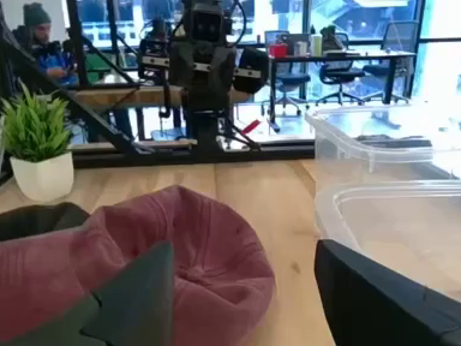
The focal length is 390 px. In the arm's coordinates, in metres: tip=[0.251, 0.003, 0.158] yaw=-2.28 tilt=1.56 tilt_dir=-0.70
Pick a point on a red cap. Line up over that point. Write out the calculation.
Red cap: at (220, 268)
Where the gripper would land: below the image
Gap right in the image ≈ -0.015 m
Gap up in the image ≈ 0.207 m
Image right, in the arm's axes = (cos(yaw), sin(yaw)) = (cos(-2.28), sin(-2.28)) = (-0.651, -0.759)
Image up, in the arm's axes = (-sin(yaw), cos(yaw)) = (0.759, -0.651)
Move = gap right × image right + gap up × image up = -0.015 × (-0.651, -0.759) + 0.207 × (0.759, -0.651) = (0.167, -0.123) m
Goal = tip + move = (0.251, 0.003) + (0.167, -0.123) = (0.418, -0.120) m
Distance to move = √(0.167² + (-0.123)²) = 0.207 m
Lined up before the move (within 0.02 m)? 0.207 ≥ 0.02, so no
